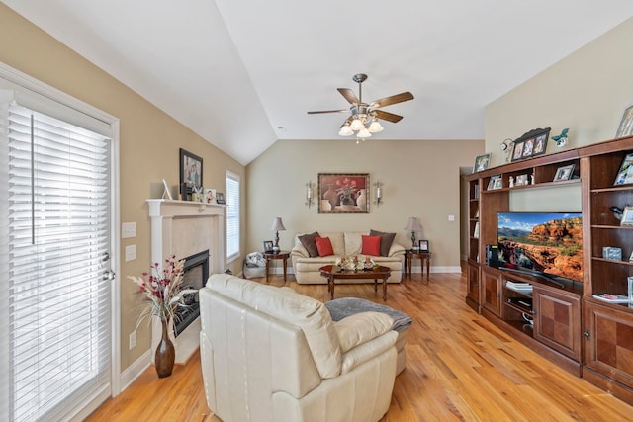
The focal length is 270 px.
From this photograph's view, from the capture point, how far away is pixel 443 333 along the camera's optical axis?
3098mm

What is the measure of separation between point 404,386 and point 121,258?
244cm

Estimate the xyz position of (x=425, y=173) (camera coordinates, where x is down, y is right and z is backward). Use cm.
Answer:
(-84, 243, -610)

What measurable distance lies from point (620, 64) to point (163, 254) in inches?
168

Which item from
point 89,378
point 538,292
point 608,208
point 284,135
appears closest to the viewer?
point 89,378

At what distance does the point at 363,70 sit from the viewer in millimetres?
2990

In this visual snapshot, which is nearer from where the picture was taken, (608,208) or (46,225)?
(46,225)

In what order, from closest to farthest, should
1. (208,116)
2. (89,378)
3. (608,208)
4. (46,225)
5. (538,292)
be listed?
(46,225)
(89,378)
(608,208)
(538,292)
(208,116)

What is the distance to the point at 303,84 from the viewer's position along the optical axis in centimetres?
334

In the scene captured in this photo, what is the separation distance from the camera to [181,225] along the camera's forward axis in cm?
302

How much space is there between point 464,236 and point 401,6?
21.4 feet

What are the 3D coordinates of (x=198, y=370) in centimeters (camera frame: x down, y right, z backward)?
(139, -103, -240)

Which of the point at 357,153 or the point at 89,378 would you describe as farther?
the point at 357,153

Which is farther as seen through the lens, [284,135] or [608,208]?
[284,135]

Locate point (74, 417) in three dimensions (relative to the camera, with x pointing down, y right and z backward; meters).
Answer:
(1.30, -1.52, -1.72)

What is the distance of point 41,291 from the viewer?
4.98 ft

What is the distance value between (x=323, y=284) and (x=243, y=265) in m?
1.81

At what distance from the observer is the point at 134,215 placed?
2.30 metres

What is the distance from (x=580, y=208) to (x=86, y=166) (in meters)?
4.17

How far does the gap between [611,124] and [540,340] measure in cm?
205

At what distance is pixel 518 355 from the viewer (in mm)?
2645

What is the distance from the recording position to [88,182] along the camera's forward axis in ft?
6.09

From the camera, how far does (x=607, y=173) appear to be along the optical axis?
2.24 meters
